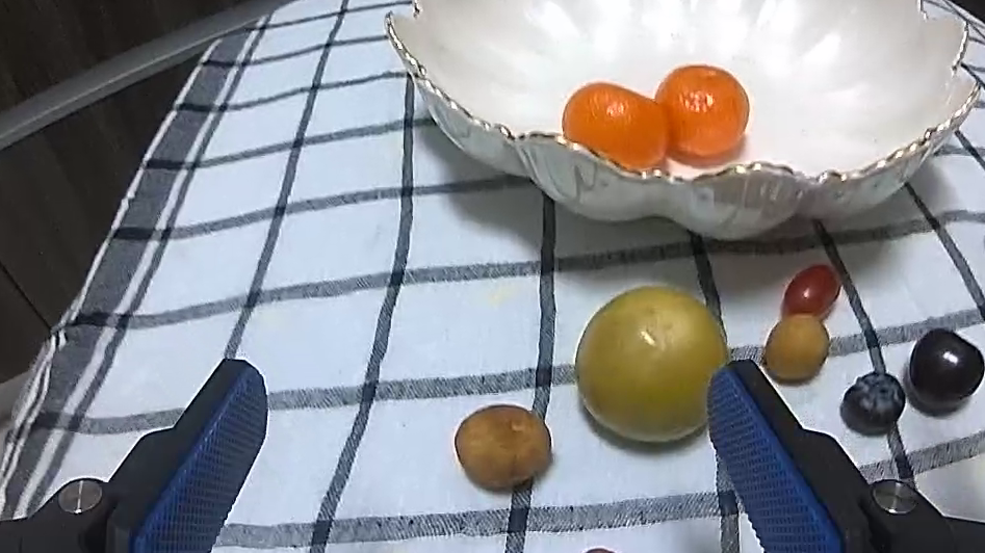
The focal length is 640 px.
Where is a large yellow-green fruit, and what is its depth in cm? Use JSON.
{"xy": [647, 359], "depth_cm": 17.1}
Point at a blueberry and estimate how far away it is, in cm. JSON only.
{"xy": [872, 405], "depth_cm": 17.2}
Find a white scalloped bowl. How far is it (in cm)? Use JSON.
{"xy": [855, 82], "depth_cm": 30.7}
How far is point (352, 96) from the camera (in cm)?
36.3
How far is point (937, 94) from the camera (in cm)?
23.8
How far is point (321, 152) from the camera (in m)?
0.33
